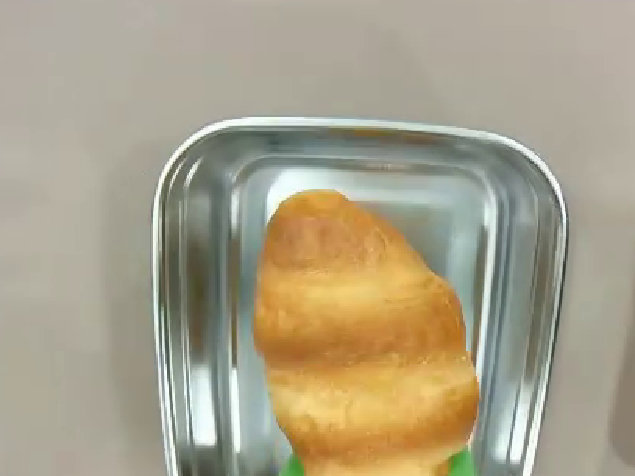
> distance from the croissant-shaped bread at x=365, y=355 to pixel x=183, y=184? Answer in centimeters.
I get 9.5 centimeters.
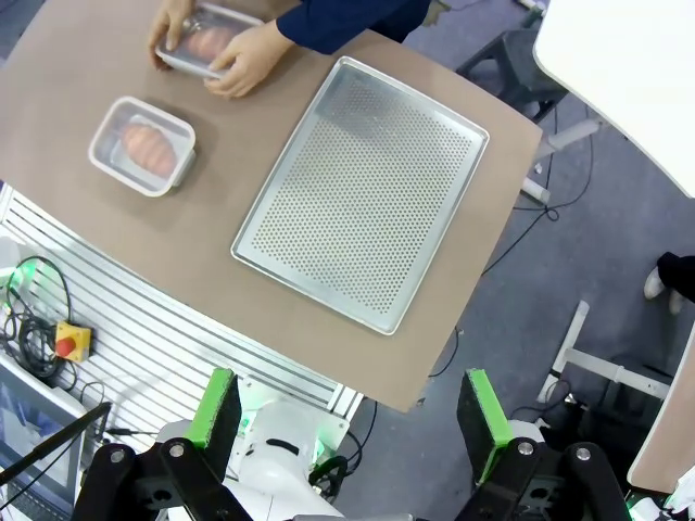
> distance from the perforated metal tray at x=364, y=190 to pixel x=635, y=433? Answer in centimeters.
I get 171.7 centimeters.
